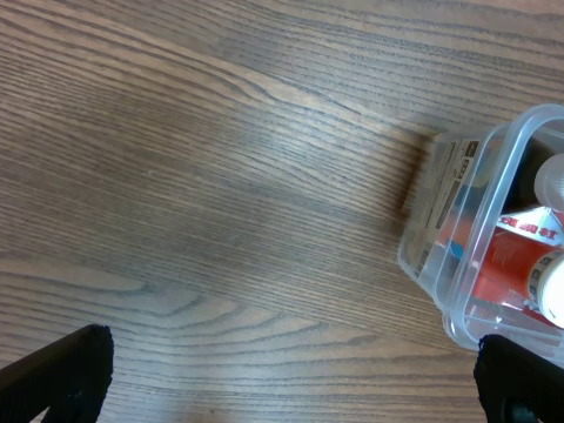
**What side-to-side motion aligns the claw with the container at [464, 181]? No need to be exact. Reply in plain English.**
Maybe 10 centimeters to the right.

**What's the along-axis gap between the gripper tips and the container at [464, 181]? No need to be exact. Reply in plain English.**
The container at [464, 181]: 13 centimeters.

